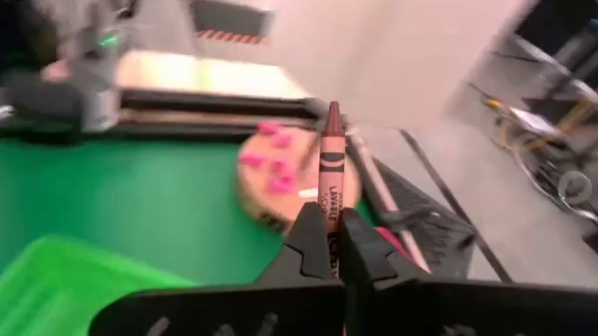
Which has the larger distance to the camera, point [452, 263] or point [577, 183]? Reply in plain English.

Point [577, 183] is more distant.

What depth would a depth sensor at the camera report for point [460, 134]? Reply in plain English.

About 7.6ft.

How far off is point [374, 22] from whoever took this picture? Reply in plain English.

About 0.6ft.

